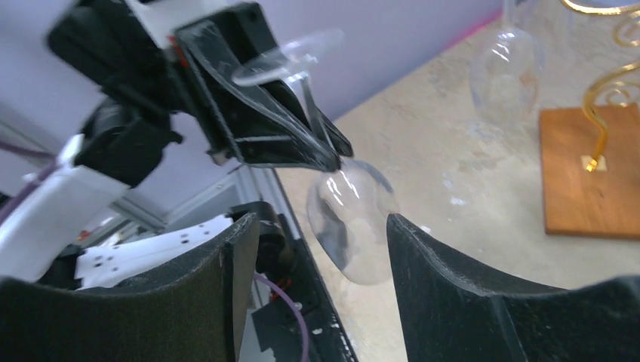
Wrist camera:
Estimate how far the gold curl located at (607,81) sits to the left or right of the gripper tips. Say it as you would aloud.
Thirty centimetres right.
For this image, determine the depth of the gold curl located at (607,81). Say it as you would aloud.
Thirty-four centimetres.
